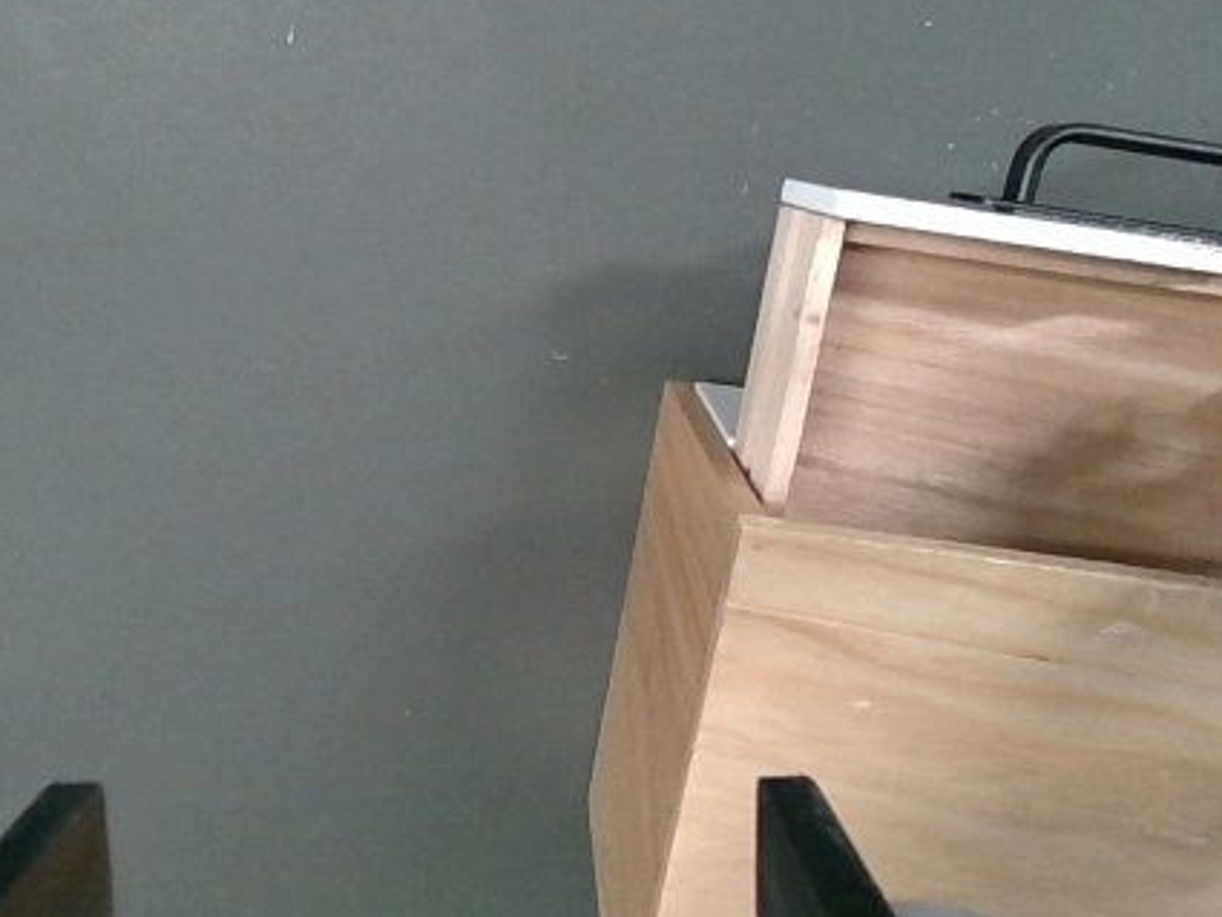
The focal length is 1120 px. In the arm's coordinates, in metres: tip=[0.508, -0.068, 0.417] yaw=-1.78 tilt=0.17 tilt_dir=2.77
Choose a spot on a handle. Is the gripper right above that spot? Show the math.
Handle: at (1062, 133)
Going straight down, the gripper lands at: (508, 340)
Gap right in the image ~ 0.205 m
Gap up in the image ~ 0.099 m
Image right, in the arm's axes = (cos(yaw), sin(yaw)) = (cos(-1.78), sin(-1.78)) = (-0.208, -0.978)
Image up, in the arm's axes = (-sin(yaw), cos(yaw)) = (0.978, -0.208)
Move = gap right * image right + gap up * image up = 0.205 * (-0.208, -0.978) + 0.099 * (0.978, -0.208) = (0.054, -0.221) m
New position = tip + move = (0.508, -0.068) + (0.054, -0.221) = (0.562, -0.289) m
Distance to move = sqrt(0.054**2 + (-0.221)**2) = 0.228 m
Lined up (within 0.02 m)? 0.228 >= 0.02, so no
